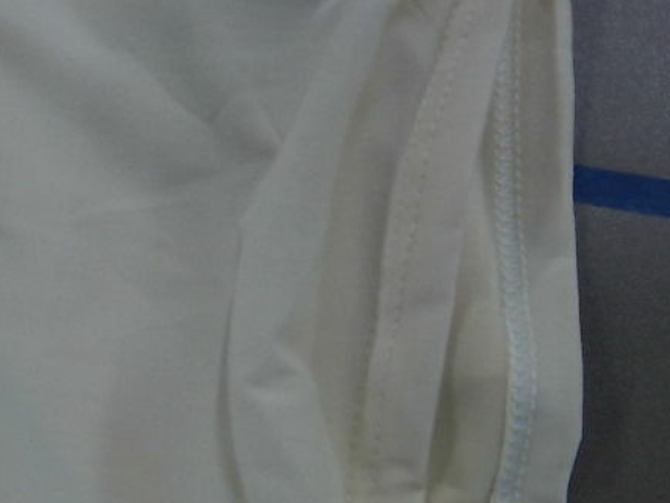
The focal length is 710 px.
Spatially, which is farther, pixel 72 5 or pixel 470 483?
pixel 72 5

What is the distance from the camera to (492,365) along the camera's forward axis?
0.577 feet

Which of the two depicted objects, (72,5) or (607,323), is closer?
(607,323)

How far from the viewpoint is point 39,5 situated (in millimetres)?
205

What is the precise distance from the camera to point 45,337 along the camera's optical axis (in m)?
0.190

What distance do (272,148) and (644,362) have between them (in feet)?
0.364

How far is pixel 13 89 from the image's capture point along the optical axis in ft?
0.662

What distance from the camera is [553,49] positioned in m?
0.189

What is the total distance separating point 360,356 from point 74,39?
117 millimetres

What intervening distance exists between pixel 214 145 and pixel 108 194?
1.25 inches

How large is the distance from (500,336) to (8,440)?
13.0 cm

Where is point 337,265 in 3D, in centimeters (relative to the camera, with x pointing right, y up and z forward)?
(0.1, -0.4, 18.7)

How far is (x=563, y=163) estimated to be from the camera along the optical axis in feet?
0.608

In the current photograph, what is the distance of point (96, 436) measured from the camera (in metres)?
0.184

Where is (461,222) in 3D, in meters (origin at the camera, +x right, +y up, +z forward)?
(0.032, 0.007, 0.180)

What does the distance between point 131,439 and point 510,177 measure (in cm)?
12.0

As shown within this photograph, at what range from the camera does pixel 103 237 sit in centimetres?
19.4

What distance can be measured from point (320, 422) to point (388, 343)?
2.7 cm

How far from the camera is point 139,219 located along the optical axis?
0.637ft

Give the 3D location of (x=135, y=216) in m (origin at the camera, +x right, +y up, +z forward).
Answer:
(-0.054, 0.009, 0.194)

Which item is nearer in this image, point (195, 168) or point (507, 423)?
point (507, 423)
